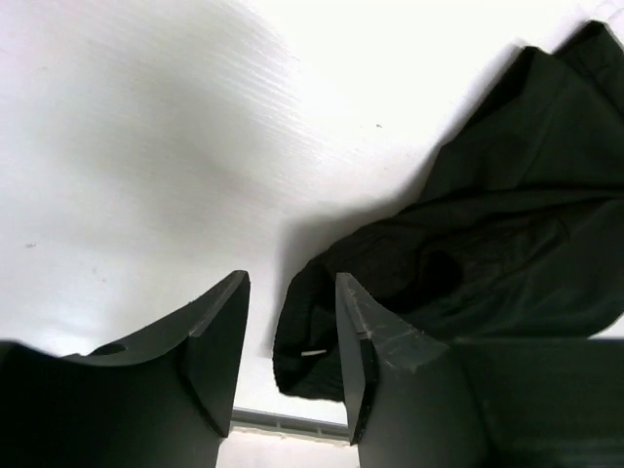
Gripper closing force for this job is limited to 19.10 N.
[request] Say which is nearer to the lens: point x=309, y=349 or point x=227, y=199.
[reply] point x=227, y=199
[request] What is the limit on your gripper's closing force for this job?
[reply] 19.10 N
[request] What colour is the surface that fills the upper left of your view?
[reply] White
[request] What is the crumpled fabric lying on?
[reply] The crumpled fabric is lying on a pale, smooth surface.
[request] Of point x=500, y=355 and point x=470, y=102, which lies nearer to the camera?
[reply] point x=500, y=355
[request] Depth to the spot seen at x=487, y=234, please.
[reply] about 25.7 centimeters
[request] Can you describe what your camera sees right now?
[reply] A crumpled piece of dark fabric lies on a white, slightly shiny surface, spreading across the right side of the view. Two black gripper fingers reach in from the bottom, and part of a grey strip is visible between them at the surface's edge.
